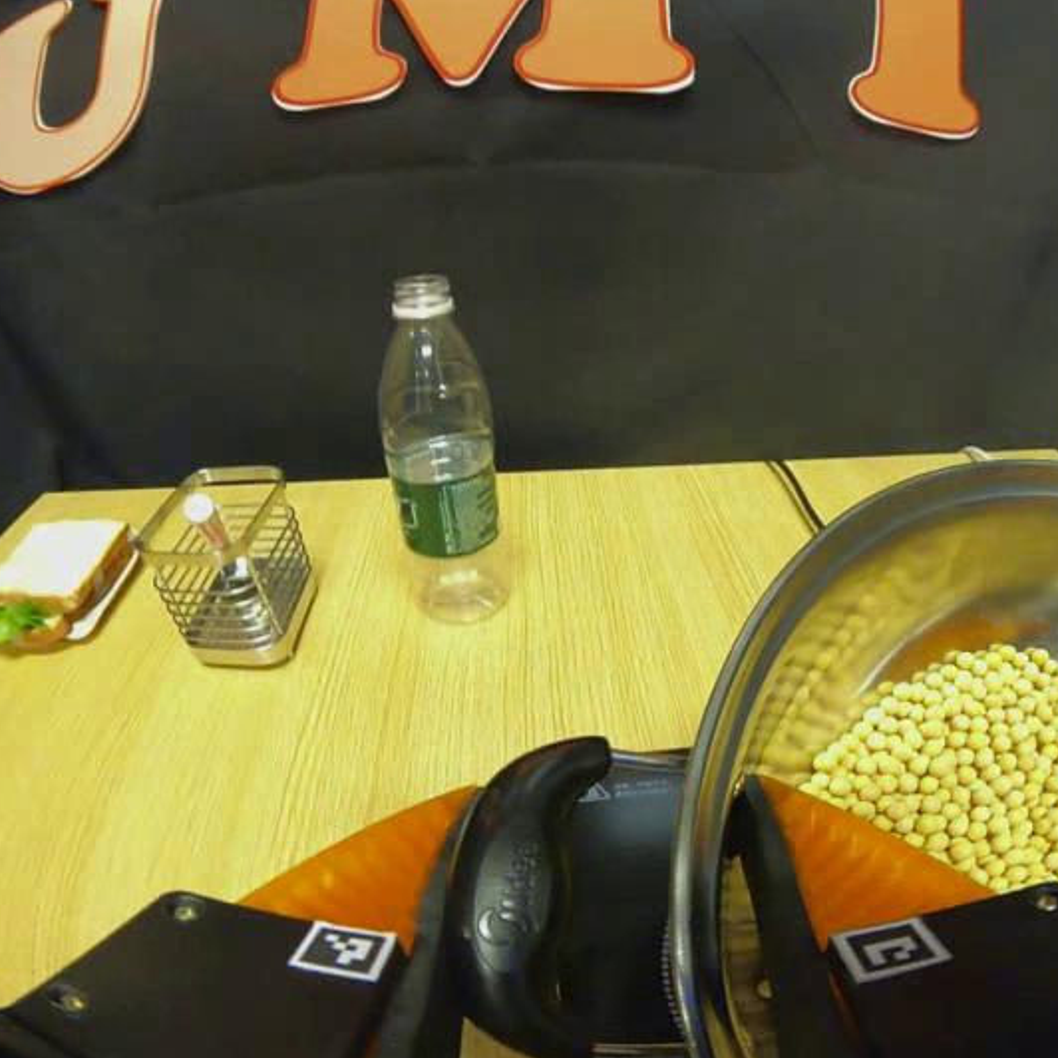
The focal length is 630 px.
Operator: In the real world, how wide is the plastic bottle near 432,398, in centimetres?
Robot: 5.9 cm
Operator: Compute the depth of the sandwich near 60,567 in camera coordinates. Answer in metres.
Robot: 0.329 m
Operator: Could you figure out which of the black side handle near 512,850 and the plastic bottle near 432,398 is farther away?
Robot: the plastic bottle
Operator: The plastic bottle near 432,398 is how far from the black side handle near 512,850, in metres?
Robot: 0.258 m
